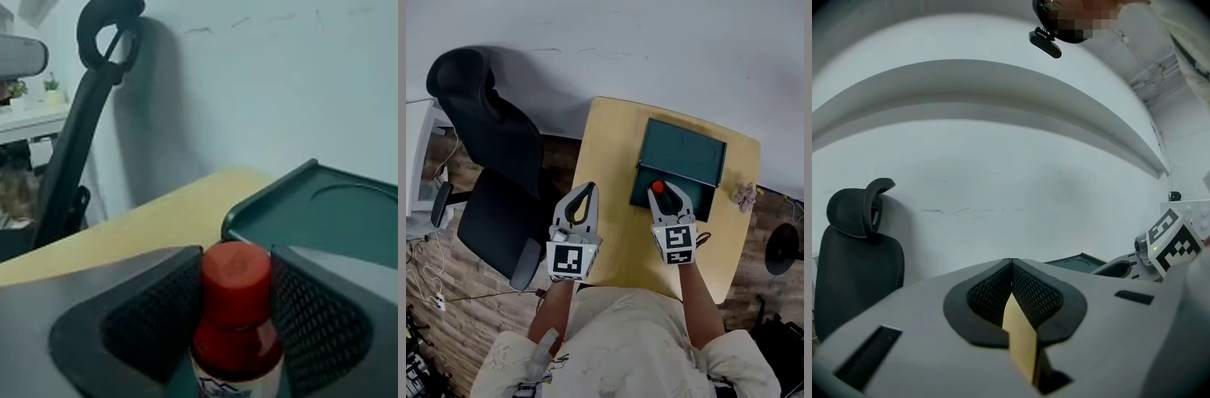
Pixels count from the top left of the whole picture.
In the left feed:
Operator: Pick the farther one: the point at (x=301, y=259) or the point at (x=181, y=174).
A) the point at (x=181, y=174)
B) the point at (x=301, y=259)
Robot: A)
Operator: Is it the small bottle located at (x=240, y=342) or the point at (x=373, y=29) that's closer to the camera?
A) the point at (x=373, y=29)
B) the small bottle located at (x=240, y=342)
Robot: B)
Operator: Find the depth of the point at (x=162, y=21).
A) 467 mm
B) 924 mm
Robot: A)
